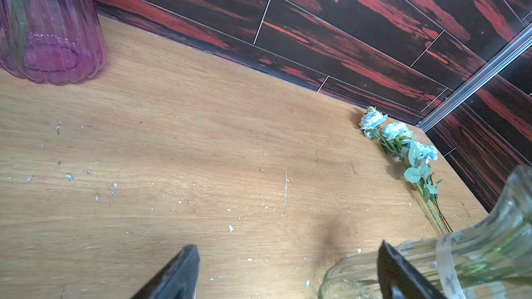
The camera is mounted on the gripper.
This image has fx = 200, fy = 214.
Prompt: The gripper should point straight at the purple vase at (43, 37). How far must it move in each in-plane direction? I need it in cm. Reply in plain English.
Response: The sideways and vertical offset from the gripper's axis to the purple vase at (43, 37) is 25.8 cm to the left and 7.9 cm up.

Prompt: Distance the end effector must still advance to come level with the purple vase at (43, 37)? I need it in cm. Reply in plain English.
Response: Counting only the direction the gripper points, the purple vase at (43, 37) is ahead of the jaw tips by 18.1 cm.

